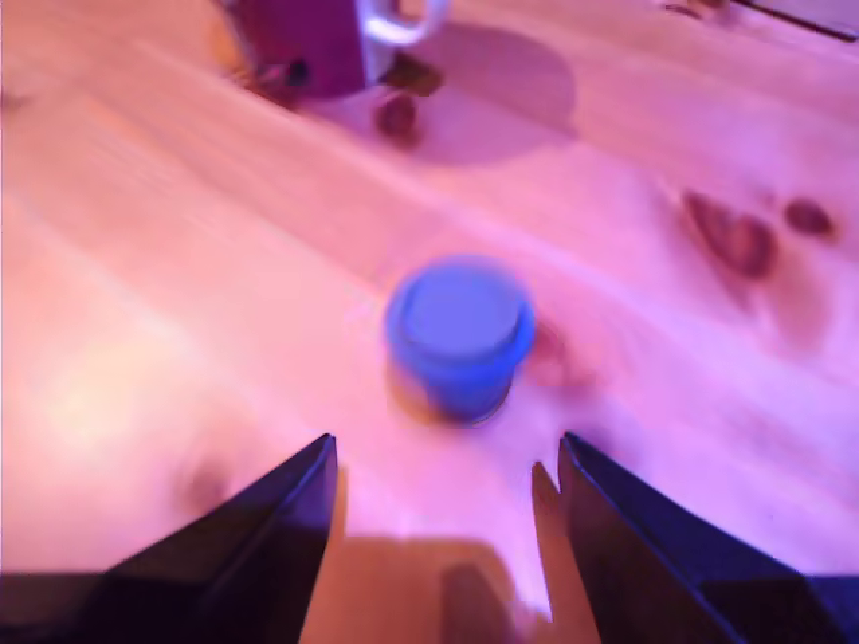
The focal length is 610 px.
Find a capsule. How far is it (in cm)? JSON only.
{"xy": [458, 333], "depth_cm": 14.7}
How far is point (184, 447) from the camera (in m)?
0.18
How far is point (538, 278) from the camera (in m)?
0.21
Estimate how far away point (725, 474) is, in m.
0.17
